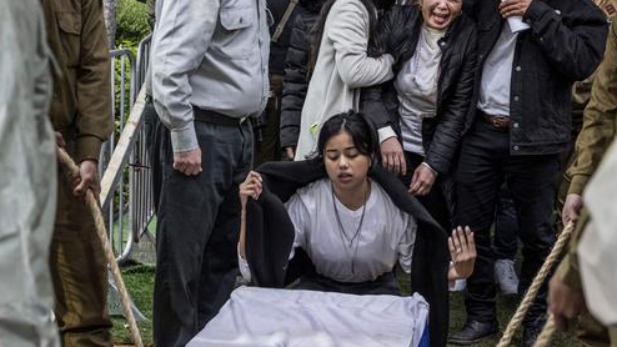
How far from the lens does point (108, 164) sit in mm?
6434

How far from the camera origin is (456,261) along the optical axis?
510 centimetres

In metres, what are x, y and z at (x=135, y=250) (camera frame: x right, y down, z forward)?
(-1.05, 0.47, 7.27)

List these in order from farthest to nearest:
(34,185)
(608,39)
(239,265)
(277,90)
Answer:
(277,90) > (239,265) > (608,39) > (34,185)

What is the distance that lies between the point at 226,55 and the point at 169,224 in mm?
743

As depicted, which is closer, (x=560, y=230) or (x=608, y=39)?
(x=608, y=39)

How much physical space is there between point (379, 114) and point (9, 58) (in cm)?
382

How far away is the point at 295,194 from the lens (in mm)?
5520

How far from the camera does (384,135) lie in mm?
5836

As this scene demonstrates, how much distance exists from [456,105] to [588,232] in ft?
12.3

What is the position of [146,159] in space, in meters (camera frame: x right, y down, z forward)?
(-0.99, -0.09, 7.32)

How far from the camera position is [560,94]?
5753mm

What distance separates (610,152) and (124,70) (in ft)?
16.0

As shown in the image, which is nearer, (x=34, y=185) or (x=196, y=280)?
(x=34, y=185)

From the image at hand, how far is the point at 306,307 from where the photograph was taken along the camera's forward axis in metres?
4.99

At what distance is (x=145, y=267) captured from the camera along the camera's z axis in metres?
7.15

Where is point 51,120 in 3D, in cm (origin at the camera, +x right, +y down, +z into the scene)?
(-97, -20, 452)

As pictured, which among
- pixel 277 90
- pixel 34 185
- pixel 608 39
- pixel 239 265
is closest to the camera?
pixel 34 185

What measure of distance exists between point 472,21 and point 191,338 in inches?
84.6

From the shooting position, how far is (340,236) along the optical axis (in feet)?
17.8

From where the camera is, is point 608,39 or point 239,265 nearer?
point 608,39

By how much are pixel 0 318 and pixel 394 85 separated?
4.03 metres

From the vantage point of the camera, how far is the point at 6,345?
214 centimetres
